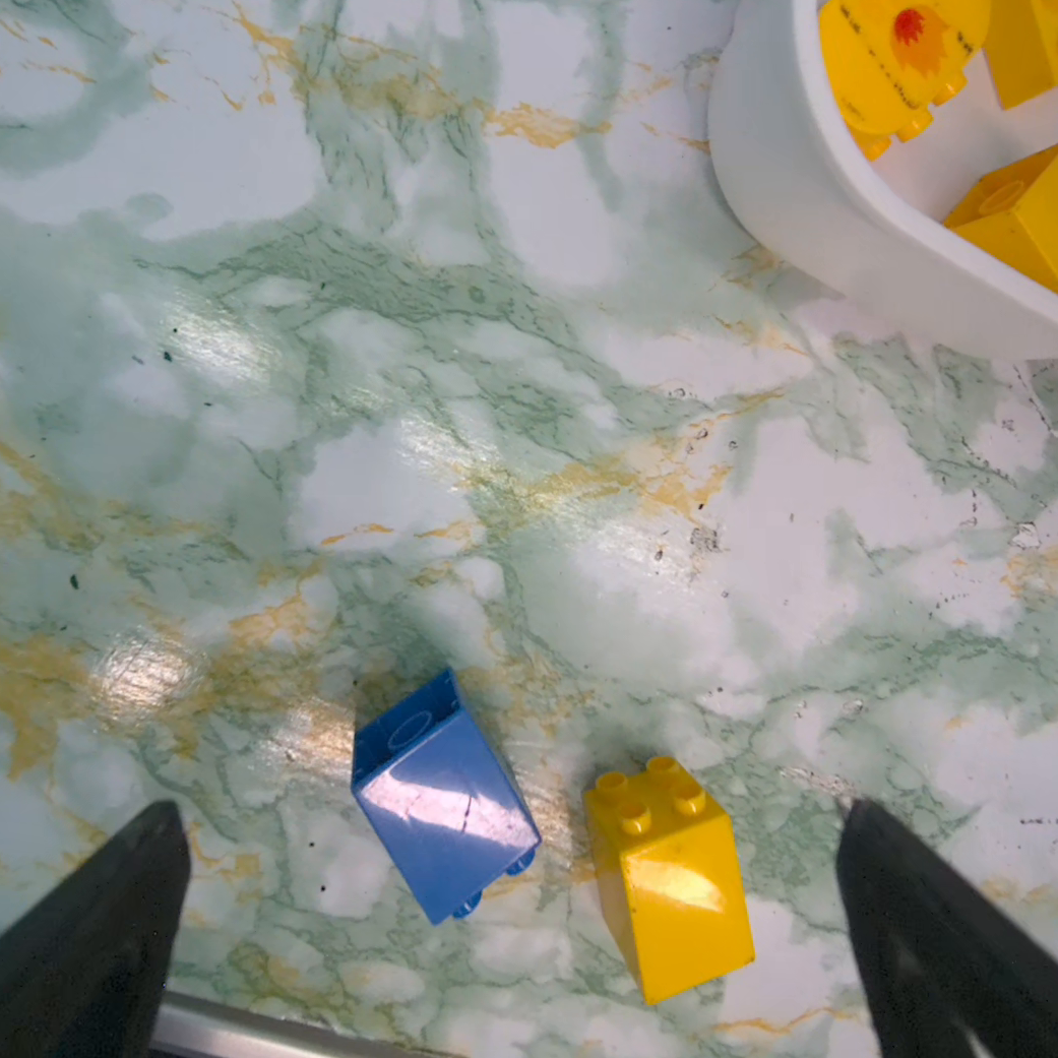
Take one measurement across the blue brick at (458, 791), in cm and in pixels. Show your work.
True size ≈ 3.3 cm
Edges: (380, 839), (503, 764)
Size in the image = √((503 - 380)² + (839 - 764)²) = 144 px
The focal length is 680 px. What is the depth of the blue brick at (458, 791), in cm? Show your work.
Depth = focal length · true size / size in the image = 680 · 3.3 / 144 = 15.6 cm
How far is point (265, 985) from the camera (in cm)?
18.7
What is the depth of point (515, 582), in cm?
20.1
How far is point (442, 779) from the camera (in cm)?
16.5
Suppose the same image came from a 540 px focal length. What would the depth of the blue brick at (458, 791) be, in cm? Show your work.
Depth = focal length · true size / size in the image = 540 · 3.3 / 144 = 12.4 cm
